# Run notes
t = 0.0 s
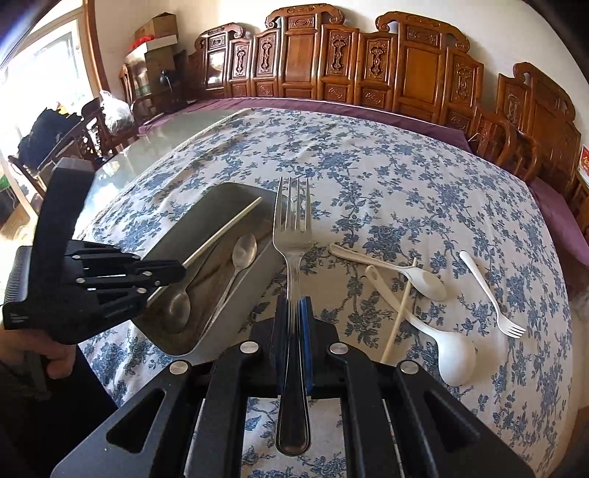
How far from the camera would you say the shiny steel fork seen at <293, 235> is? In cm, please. about 15.6 centimeters
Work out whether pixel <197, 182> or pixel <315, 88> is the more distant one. pixel <315, 88>
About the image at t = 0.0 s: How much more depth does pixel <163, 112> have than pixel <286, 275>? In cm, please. about 104.5 centimeters
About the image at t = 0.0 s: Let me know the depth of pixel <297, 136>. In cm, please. about 49.2 centimeters
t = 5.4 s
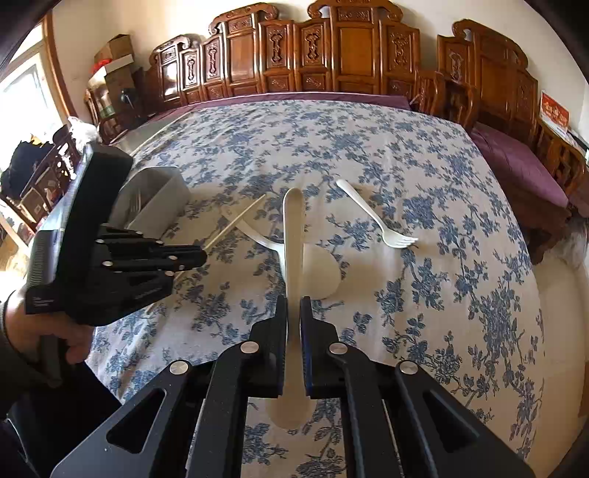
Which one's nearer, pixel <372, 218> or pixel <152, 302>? pixel <152, 302>
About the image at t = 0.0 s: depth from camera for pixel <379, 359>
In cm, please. about 18.6 centimeters
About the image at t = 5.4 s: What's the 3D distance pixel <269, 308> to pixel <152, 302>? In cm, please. about 10.8 centimeters
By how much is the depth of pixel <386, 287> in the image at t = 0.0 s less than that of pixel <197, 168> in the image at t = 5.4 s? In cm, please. 16.2 centimeters
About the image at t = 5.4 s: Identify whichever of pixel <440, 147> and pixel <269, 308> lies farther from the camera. pixel <440, 147>
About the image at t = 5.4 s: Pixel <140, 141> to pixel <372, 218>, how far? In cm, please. about 84.3 centimeters
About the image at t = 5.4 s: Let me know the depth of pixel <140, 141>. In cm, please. about 63.3 centimeters
